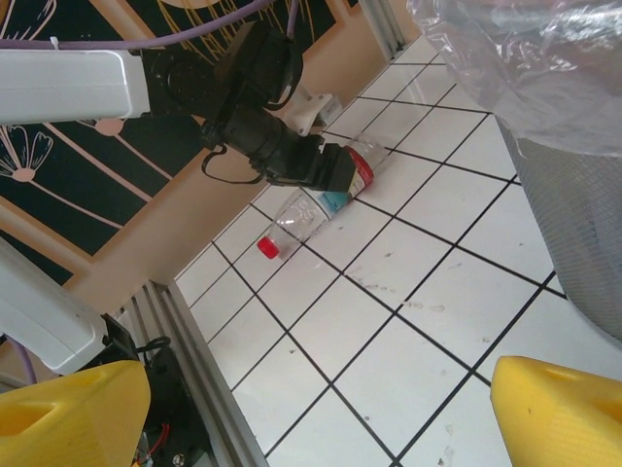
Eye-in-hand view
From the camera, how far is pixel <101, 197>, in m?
~0.662m
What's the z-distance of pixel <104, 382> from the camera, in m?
~0.077m
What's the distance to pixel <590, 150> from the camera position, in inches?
~5.3in
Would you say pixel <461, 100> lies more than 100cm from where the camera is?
no
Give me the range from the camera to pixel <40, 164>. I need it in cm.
~59.9cm
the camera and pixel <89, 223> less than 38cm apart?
no
